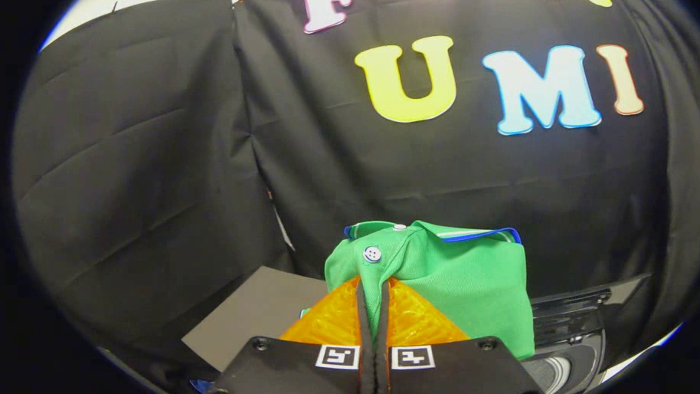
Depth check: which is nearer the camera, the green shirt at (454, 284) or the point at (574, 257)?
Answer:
The green shirt at (454, 284) is closer to the camera.
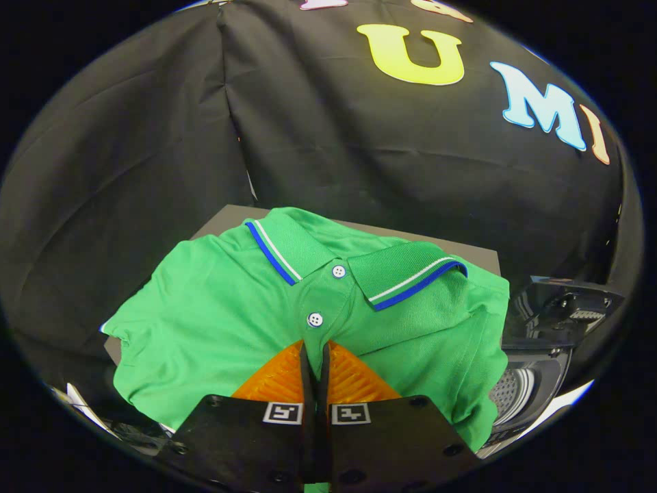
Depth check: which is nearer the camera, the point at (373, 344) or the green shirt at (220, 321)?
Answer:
The point at (373, 344) is closer to the camera.
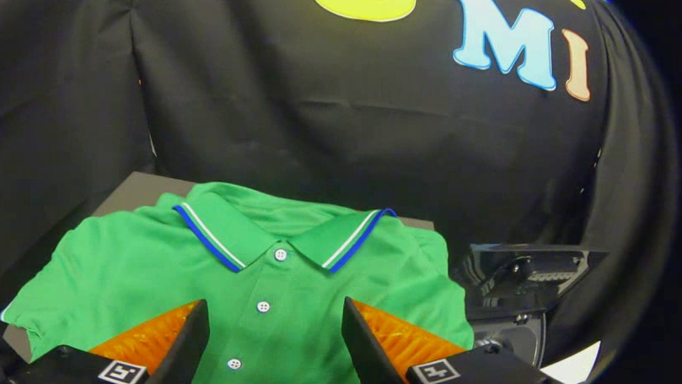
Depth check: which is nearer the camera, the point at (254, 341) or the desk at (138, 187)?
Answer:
The point at (254, 341) is closer to the camera.
